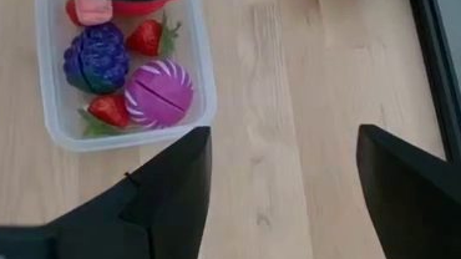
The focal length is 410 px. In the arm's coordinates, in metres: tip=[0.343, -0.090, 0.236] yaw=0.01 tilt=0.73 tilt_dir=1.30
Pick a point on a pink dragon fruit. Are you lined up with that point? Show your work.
Pink dragon fruit: at (158, 94)
Going straight down, the gripper lands at: (186, 190)
Gap right in the image ~ -0.029 m
Gap up in the image ~ 0.068 m
Image right, in the arm's axes = (cos(yaw), sin(yaw)) = (cos(0.01), sin(0.01)) = (1.000, 0.010)
Image up, in the arm's axes = (-sin(yaw), cos(yaw)) = (-0.010, 1.000)
Move = gap right * image right + gap up * image up = -0.029 * (1.000, 0.010) + 0.068 * (-0.010, 1.000) = (-0.030, 0.068) m
New position = tip + move = (0.343, -0.090) + (-0.030, 0.068) = (0.313, -0.022) m
Length of the move = sqrt((-0.030)**2 + 0.068**2) = 0.074 m
Lined up (within 0.02 m)? 0.074 >= 0.02, so no
